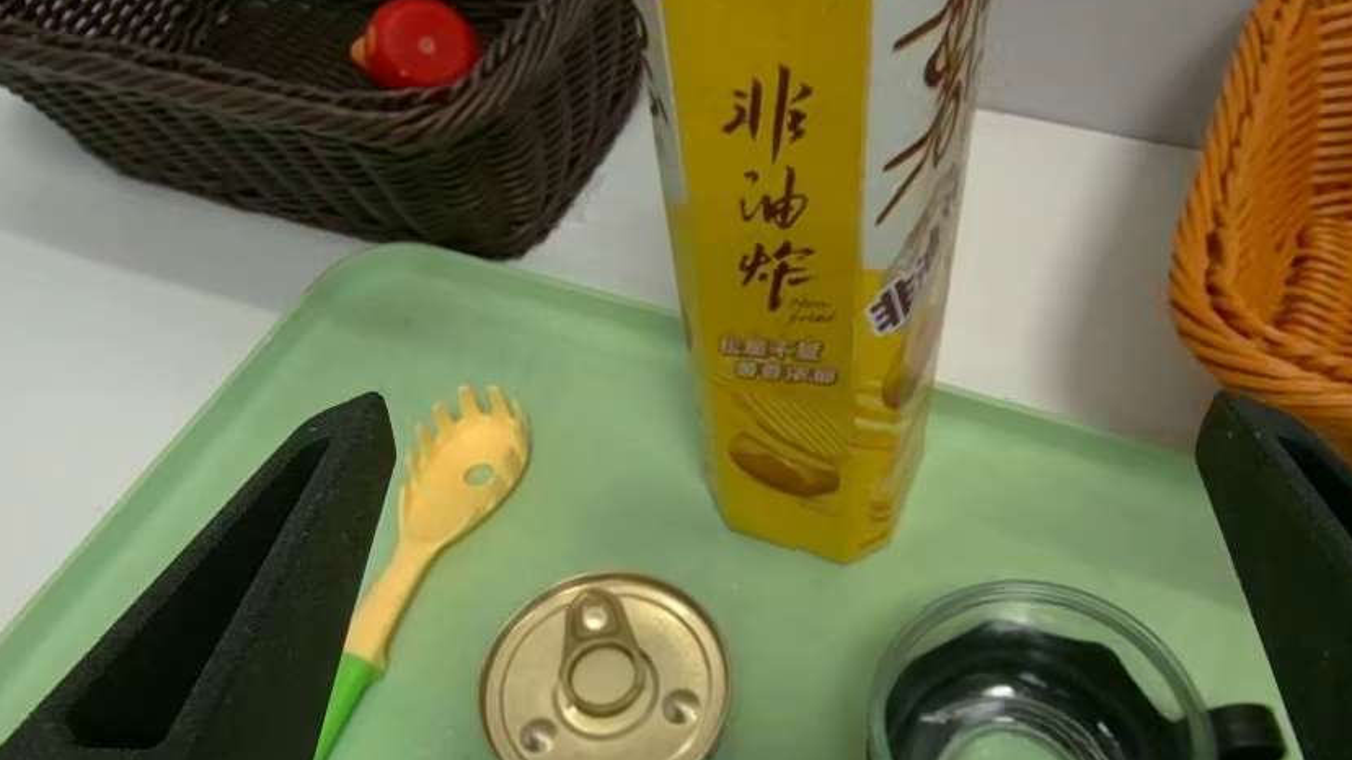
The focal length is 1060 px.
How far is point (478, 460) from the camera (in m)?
0.354
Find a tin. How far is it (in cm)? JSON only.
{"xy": [607, 687], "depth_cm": 27.5}
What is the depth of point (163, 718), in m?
0.082
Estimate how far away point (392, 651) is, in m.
0.326
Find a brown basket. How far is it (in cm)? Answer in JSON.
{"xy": [159, 2], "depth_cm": 51.3}
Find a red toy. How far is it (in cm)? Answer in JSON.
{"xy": [419, 46], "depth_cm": 44.7}
